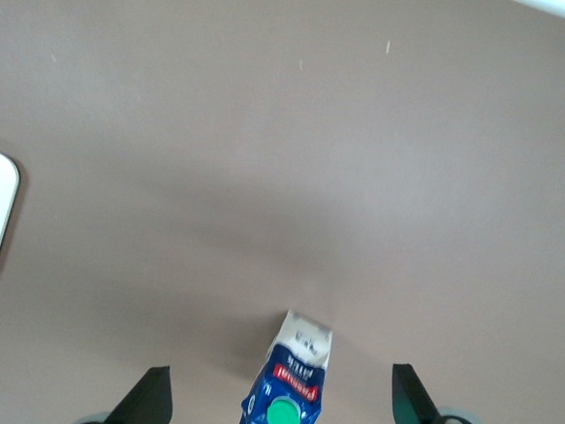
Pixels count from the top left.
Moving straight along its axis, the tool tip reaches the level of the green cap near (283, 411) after 8.2 inches.
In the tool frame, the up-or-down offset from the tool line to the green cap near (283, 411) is 5.9 inches down.
